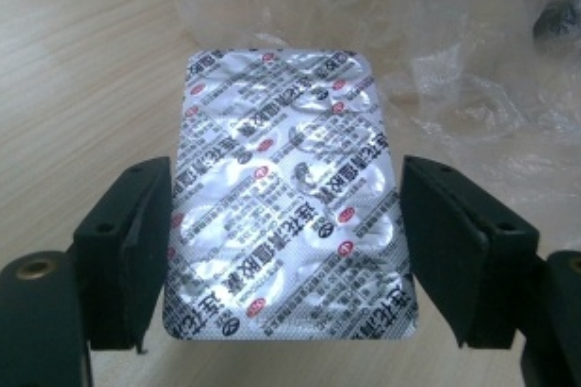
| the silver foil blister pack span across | 53mm |
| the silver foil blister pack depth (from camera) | 89mm |
